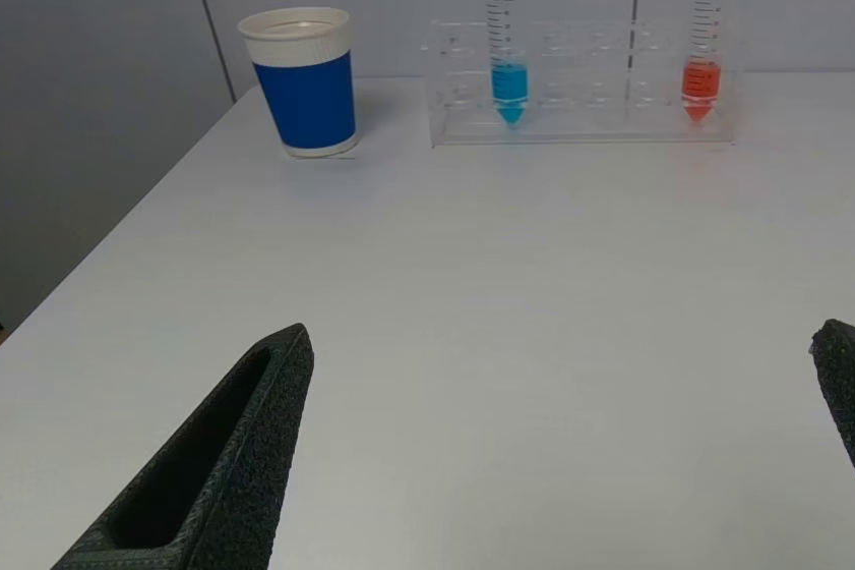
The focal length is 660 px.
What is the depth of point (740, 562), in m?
0.239
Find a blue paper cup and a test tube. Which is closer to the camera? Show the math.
Blue paper cup: pixel (297, 37), depth: about 45.1 cm
Test tube: pixel (509, 77), depth: about 50.2 cm
Compare the depths: 45.1 < 50.2
Closer to the camera: blue paper cup
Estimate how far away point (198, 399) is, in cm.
31.0
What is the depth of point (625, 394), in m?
0.306
